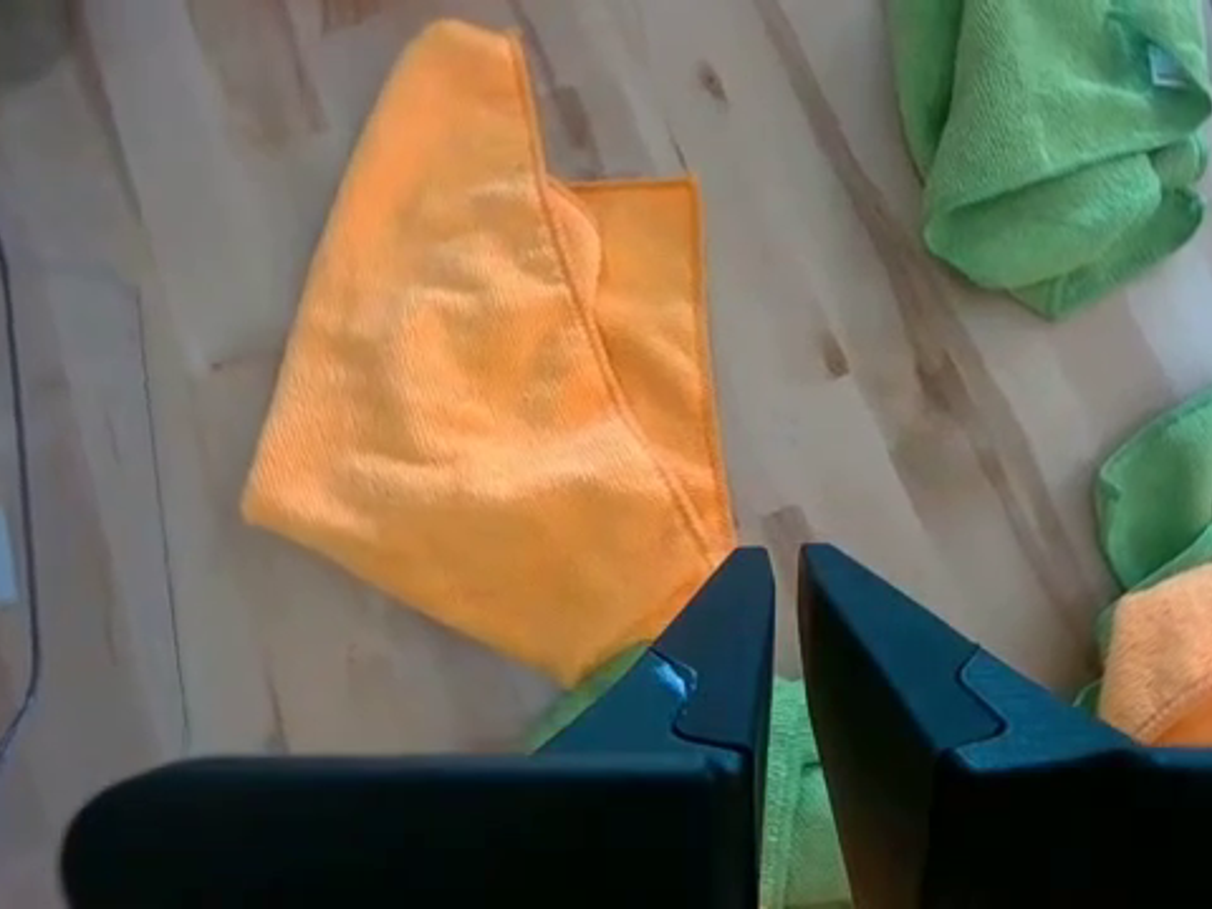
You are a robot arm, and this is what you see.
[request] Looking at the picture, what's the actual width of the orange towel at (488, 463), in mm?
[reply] My estimate is 188 millimeters.
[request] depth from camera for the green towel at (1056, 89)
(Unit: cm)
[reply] Estimated at 34.0 centimeters.
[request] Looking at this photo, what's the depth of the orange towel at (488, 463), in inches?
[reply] That's 12.3 inches.
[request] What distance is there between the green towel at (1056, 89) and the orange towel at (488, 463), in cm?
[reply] Straight line: 27.8 centimeters.
